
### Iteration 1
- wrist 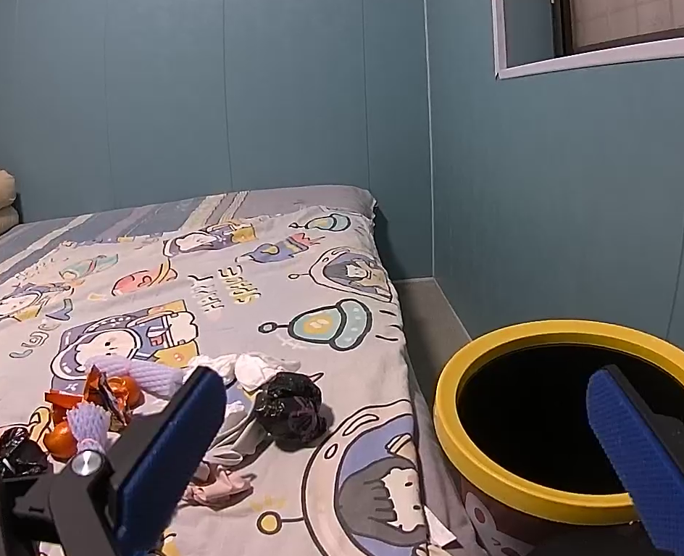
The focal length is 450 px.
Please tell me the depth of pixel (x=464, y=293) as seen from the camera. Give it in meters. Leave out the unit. 1.52
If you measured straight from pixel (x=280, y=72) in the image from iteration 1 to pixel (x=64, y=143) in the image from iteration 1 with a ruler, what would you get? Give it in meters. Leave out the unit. 1.11

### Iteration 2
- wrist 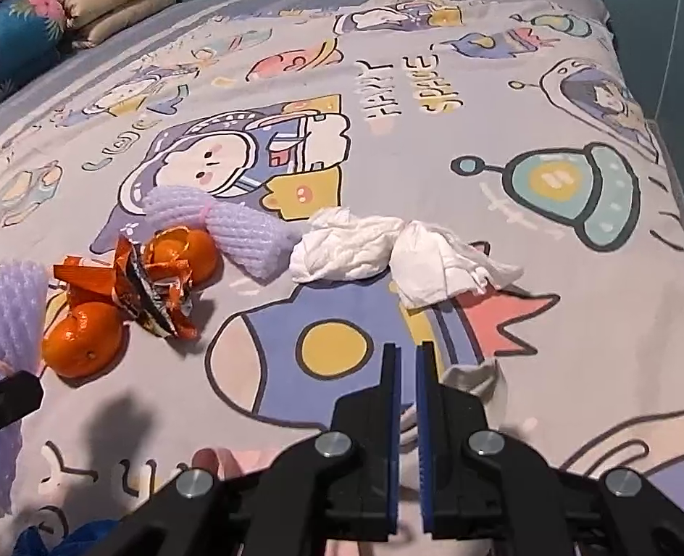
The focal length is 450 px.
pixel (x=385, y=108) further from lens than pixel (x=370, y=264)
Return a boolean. true
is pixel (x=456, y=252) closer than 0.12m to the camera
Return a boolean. false
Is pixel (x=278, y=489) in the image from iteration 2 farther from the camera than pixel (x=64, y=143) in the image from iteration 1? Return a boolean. false

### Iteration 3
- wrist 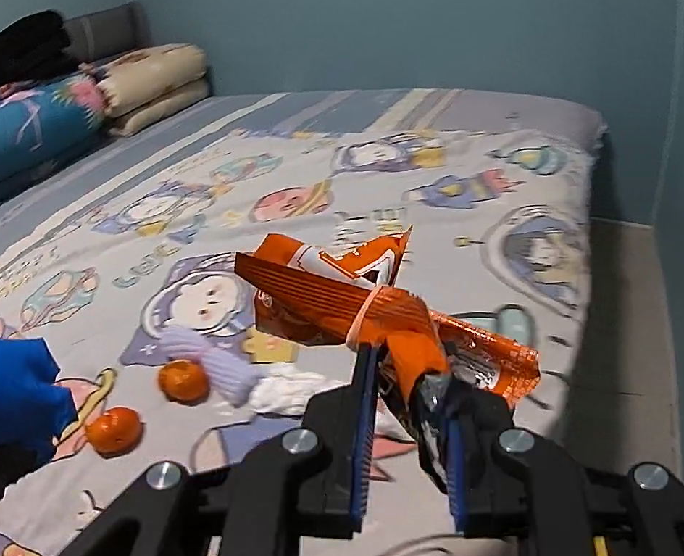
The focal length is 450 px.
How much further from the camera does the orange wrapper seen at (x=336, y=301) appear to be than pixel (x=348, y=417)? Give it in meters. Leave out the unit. 0.07
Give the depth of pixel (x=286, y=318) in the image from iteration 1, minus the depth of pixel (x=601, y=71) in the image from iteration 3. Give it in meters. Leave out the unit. -0.51
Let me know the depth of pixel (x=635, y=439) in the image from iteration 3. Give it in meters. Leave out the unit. 0.76
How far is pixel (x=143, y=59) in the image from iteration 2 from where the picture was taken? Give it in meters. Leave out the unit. 0.90
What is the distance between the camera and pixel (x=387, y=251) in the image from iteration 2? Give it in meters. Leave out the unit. 0.29
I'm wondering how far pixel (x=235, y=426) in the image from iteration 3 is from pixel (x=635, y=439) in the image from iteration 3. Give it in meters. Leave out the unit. 0.83
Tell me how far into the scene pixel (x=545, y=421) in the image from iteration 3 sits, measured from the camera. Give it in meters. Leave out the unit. 0.37
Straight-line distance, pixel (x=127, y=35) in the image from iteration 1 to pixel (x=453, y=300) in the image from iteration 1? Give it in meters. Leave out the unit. 1.81
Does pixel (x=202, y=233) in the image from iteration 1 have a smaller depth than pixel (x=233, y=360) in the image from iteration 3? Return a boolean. false
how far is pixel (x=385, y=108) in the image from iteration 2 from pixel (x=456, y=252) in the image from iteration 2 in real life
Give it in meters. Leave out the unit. 0.27
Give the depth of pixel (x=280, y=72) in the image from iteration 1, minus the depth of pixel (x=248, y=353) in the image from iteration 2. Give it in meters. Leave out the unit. 1.42
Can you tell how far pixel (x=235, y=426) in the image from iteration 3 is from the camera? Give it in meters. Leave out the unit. 0.43
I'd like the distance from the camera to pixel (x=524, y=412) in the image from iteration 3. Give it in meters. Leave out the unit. 0.38
